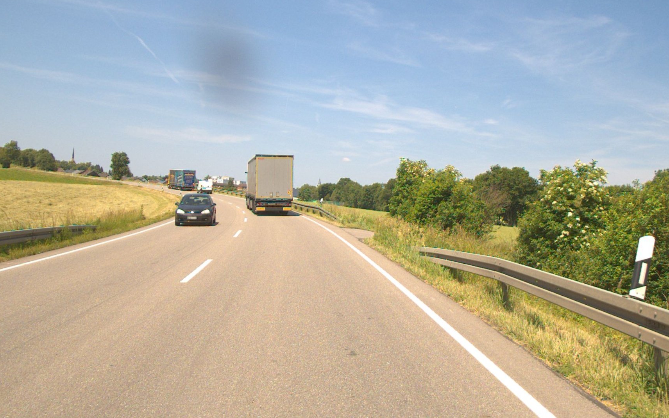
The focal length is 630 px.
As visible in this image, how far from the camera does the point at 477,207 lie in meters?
29.5

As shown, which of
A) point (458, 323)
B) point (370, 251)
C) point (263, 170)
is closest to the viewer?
point (458, 323)

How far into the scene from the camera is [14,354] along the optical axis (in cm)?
614

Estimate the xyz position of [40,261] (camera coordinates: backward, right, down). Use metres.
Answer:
(-14.70, -6.79, 1.15)

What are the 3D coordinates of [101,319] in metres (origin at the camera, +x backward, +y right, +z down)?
(-7.87, -2.88, 1.31)

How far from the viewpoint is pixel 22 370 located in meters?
5.52

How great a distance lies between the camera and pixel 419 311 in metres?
8.50

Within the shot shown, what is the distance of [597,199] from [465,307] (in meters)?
12.0

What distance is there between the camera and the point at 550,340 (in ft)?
21.3

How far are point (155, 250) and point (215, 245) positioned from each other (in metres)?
1.96

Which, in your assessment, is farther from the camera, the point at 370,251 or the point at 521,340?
the point at 370,251

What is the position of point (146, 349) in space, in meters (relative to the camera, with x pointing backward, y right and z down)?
(-6.33, -1.87, 1.33)

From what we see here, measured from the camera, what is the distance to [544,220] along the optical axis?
63.0ft

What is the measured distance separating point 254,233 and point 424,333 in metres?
18.5

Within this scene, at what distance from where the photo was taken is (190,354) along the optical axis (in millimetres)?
6233

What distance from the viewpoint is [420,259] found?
13379 millimetres

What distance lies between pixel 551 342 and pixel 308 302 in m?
3.81

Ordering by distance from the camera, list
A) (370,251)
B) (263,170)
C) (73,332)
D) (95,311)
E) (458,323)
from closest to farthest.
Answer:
(73,332) < (458,323) < (95,311) < (370,251) < (263,170)

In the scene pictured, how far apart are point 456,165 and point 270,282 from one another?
26.1 metres

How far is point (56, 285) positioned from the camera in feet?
35.4

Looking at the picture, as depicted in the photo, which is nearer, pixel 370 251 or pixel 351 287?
pixel 351 287

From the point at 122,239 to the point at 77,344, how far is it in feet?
51.3

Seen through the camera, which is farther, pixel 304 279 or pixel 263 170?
pixel 263 170
